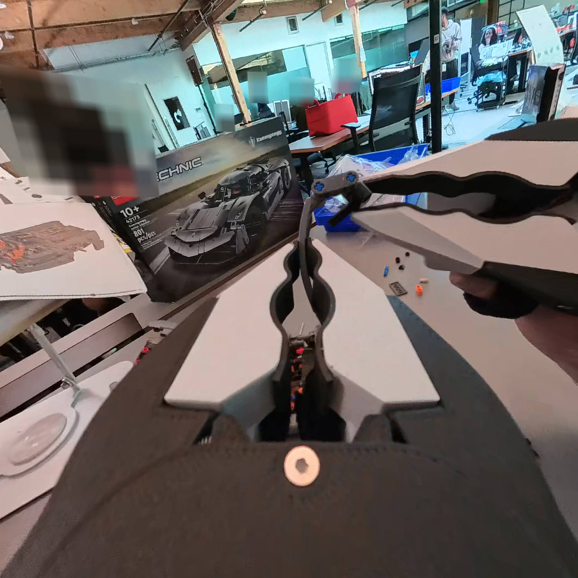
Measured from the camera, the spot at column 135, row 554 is 4.4cm away.
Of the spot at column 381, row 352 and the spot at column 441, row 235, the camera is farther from the spot at column 441, row 235.
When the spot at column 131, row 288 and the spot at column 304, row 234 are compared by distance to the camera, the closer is the spot at column 304, row 234.
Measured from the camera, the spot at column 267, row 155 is 59.9cm away.
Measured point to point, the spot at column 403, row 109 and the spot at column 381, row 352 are 269.3cm apart.
